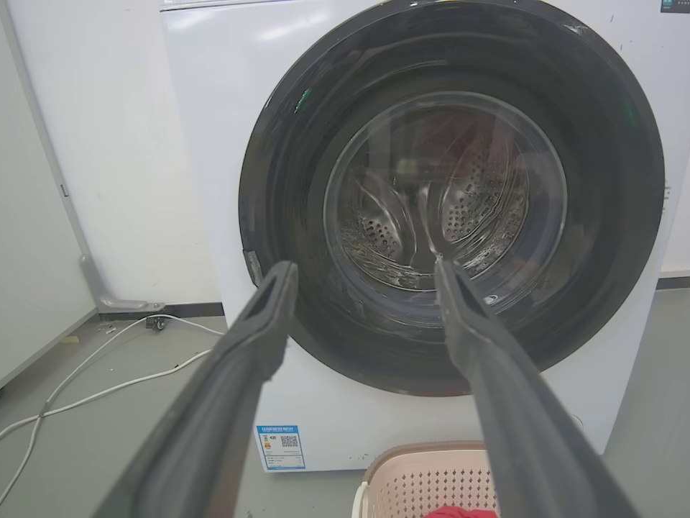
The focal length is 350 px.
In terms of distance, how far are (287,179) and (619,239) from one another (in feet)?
1.31

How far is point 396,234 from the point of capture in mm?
500

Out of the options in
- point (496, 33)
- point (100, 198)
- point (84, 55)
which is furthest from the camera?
point (100, 198)

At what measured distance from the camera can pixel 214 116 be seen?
1.343 ft

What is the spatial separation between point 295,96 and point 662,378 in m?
0.99

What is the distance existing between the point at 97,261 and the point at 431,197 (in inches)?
45.56

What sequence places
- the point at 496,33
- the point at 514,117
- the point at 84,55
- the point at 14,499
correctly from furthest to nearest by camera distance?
the point at 84,55
the point at 14,499
the point at 514,117
the point at 496,33

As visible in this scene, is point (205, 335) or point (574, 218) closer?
point (574, 218)

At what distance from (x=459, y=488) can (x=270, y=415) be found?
0.32 m

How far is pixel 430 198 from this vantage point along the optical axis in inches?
18.56

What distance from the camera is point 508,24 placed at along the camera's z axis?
1.034 ft

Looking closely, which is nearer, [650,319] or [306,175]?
[306,175]

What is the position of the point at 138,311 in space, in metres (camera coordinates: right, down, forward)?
(-0.670, 0.169, 1.195)

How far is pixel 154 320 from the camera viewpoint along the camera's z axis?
1196 mm

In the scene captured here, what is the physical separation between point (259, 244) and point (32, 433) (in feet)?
2.77

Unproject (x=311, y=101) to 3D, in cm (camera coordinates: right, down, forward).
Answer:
(-3.5, -16.5, 36.9)

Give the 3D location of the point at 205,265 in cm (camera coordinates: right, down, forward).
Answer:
(-44.1, 2.2, 115.3)

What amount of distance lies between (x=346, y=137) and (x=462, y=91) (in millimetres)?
137

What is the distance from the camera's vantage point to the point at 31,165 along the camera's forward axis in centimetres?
99.2

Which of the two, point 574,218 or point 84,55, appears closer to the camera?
point 574,218

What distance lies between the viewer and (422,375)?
1.622 feet

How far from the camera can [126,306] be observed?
119.0 cm

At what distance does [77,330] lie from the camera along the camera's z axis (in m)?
1.24
